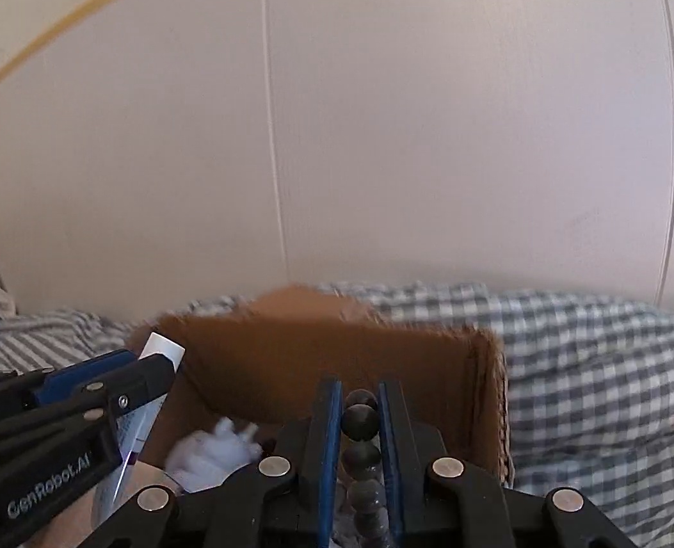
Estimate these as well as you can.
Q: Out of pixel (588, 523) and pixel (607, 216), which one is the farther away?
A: pixel (607, 216)
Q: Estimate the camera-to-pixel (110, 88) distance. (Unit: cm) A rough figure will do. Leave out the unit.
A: 40
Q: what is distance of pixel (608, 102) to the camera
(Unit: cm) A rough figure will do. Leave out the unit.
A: 26
